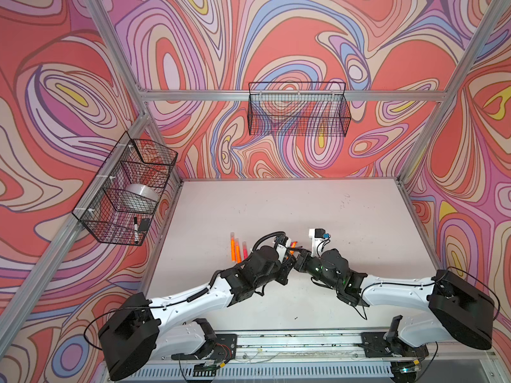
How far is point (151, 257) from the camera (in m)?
0.993
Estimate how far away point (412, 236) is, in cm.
103.7
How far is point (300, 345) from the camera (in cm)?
75.7
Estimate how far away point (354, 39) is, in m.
0.820
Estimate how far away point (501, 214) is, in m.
0.710
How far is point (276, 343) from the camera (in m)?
0.759
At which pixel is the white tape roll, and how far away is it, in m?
(142, 192), 0.745 m
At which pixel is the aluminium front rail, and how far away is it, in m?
(317, 345), 0.759 m
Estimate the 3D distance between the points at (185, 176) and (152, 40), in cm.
62.1
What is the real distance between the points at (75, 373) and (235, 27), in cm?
112.4
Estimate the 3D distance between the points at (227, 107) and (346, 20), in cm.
53.0
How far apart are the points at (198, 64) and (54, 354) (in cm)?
95.5
